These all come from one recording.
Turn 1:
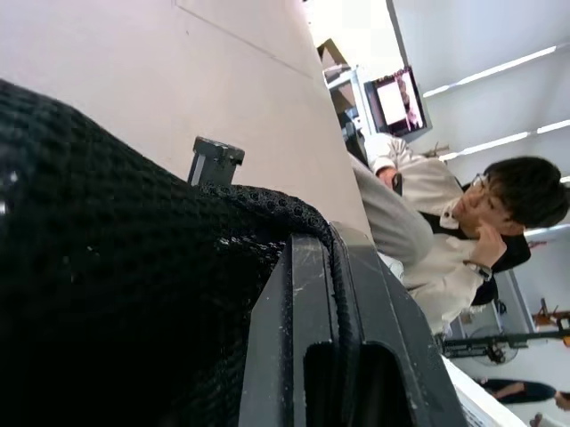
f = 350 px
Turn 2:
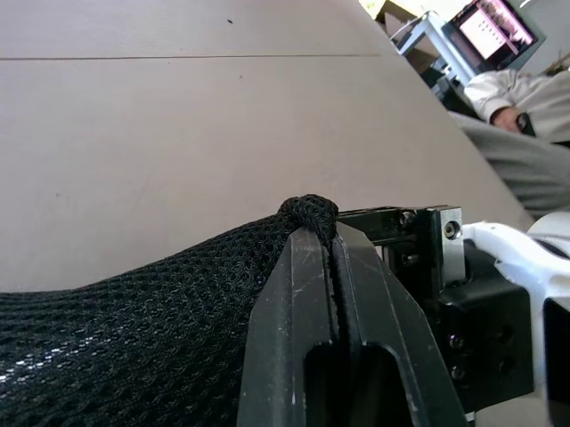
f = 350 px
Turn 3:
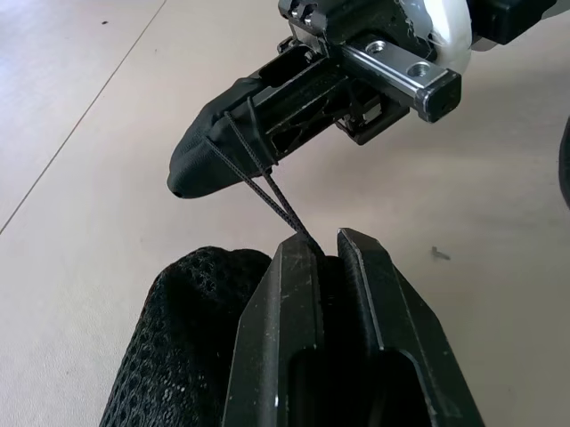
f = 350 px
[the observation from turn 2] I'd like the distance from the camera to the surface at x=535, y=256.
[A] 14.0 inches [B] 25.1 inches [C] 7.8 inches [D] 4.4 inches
D
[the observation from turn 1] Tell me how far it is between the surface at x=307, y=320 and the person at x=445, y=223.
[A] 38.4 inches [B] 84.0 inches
A
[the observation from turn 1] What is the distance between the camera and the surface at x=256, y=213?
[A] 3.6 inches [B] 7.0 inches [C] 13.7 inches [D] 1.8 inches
A
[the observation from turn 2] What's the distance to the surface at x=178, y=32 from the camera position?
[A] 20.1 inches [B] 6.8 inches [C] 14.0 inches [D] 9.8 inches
D
